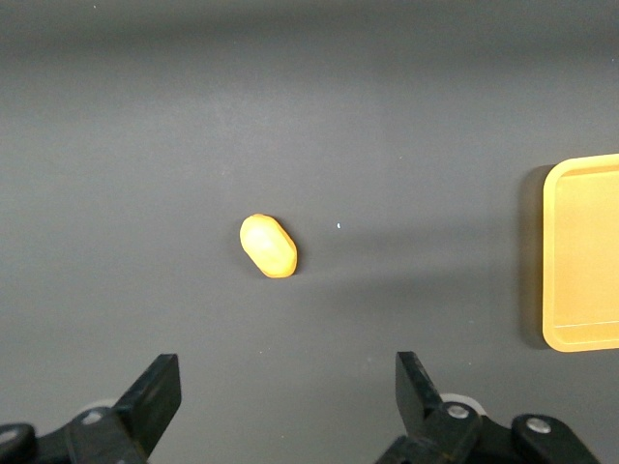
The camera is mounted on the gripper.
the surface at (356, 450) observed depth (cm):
58.2
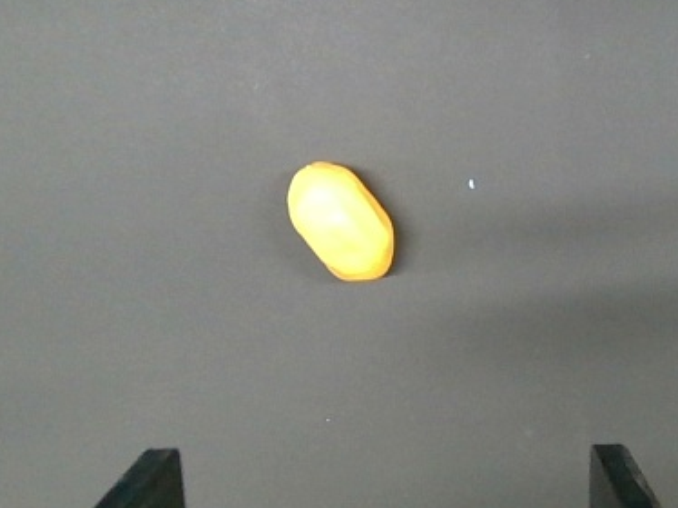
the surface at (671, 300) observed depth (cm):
50.8
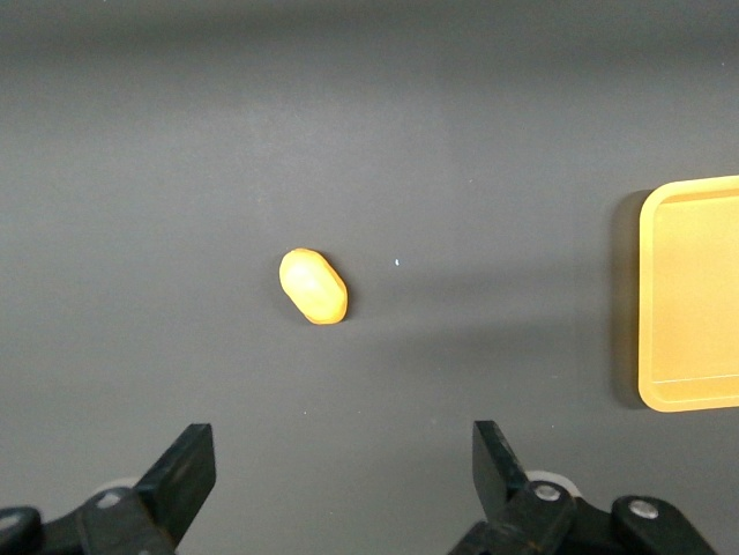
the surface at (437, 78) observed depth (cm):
47.9
